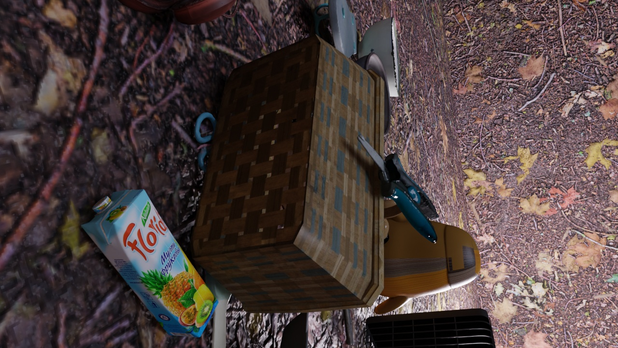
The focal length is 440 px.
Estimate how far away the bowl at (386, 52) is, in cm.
88.3
